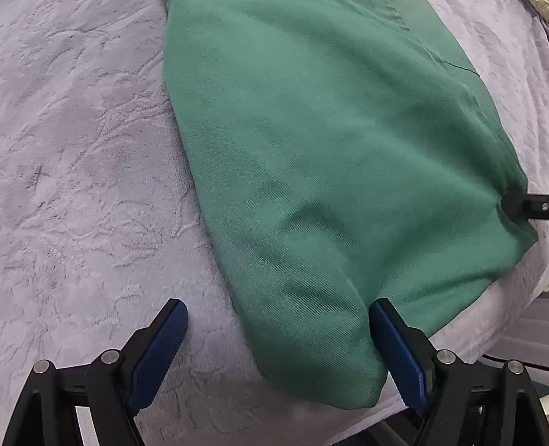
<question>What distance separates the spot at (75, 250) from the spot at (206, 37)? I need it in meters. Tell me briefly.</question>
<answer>The spot at (206, 37) lies at a distance from the spot at (75, 250) of about 0.137 meters.</answer>
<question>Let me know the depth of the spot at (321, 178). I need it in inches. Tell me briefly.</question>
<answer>The spot at (321, 178) has a depth from the camera of 4.2 inches.</answer>
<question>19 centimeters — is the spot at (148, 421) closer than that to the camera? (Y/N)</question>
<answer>Y</answer>
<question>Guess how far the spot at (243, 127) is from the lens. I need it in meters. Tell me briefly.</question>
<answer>The z-distance from the camera to the spot at (243, 127) is 0.105 meters.</answer>
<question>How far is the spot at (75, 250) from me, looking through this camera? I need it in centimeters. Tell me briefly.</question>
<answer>From the viewpoint of this photo, the spot at (75, 250) is 12.3 centimeters away.</answer>
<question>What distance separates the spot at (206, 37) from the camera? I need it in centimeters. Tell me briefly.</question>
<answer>The spot at (206, 37) appears at a camera distance of 10.9 centimeters.</answer>
